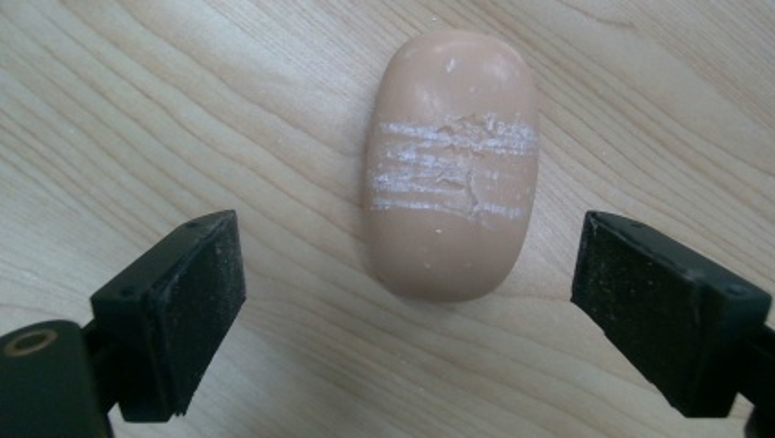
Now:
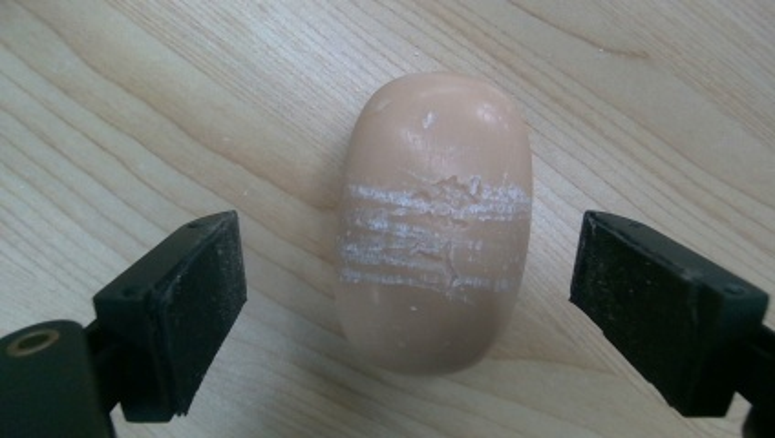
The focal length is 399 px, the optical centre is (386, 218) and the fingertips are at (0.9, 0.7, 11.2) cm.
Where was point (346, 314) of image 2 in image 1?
[376, 241]
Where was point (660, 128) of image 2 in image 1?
[646, 89]
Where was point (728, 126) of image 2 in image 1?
[704, 89]
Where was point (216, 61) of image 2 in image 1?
[255, 20]
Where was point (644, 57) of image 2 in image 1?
[631, 27]
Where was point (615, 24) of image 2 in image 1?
out of view
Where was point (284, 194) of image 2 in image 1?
[315, 141]
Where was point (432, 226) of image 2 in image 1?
[455, 157]
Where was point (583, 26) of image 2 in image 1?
[578, 1]
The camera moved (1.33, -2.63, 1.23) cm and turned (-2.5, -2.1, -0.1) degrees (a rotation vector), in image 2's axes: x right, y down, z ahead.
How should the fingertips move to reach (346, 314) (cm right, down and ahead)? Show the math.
Same point in image 1: (376, 241)
Lens distortion: small
With the camera's turn undone = (376, 241) rotated by (2.5, 2.1, 0.1) degrees = (391, 224)
Parallax in y = 224 - 314 = -90 px
Pixels from centre = 224 - 218 = 6 px
Depth = (focal length * move down - pixels from centre * move ahead) / parallax = (399 * (-2.63) - 6 * 1.23) / (-90) = (-1049.37 - 7.38) / (-90) = -1056.75 / (-90) = 11.7 cm
Right of the camera = (x - centre x) * depth / focal length = (346 - 386) * 11.7 / 399 = -1.2 cm
Down from the camera = (y - centre y) * depth / focal length = (314 - 218) * 11.7 / 399 = 2.8 cm
Offset = (right, down, depth) - fingertips = (-1.2, 2.8, 11.7) - (0.9, 0.7, 11.2) = (-2.1, 2.1, 0.5) cm
Between the fingers? no
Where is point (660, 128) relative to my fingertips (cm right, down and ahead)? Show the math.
Same point in image 1: (646, 89)
Lens distortion: small
With the camera's turn undone = (646, 89) rotated by (2.5, 2.1, 0.1) degrees = (672, 66)
Parallax in y = 66 - 128 = -62 px
Pixels from centre = 66 - 218 = -152 px
Depth = (focal length * move down - pixels from centre * move ahead) / parallax = (399 * (-2.63) - (-152) * 1.23) / (-62) = (-1049.37 - (-186.96)) / (-62) = -862.41 / (-62) = 13.9 cm
Right of the camera: about 9.7 cm
Down from the camera: about -3.2 cm
Offset = (right, down, depth) - fingertips = (9.7, -3.2, 13.9) - (0.9, 0.7, 11.2) = (8.8, -3.9, 2.7) cm
Between the fingers? no
